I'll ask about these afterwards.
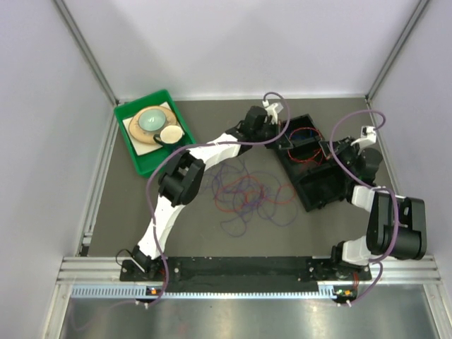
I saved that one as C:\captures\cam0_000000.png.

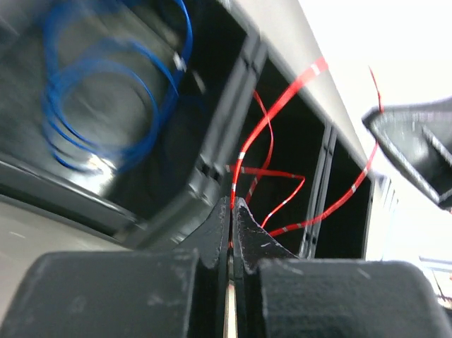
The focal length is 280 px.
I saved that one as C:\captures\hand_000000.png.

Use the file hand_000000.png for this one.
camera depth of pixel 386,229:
57.7 cm.
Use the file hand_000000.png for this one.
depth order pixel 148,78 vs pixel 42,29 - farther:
Pixel 148,78.
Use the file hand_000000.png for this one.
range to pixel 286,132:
30.6 cm.
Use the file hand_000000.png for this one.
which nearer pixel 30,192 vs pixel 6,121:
Pixel 30,192.
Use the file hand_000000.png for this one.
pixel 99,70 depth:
20.2 cm.
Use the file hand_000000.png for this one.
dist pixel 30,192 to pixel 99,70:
10.6 cm.
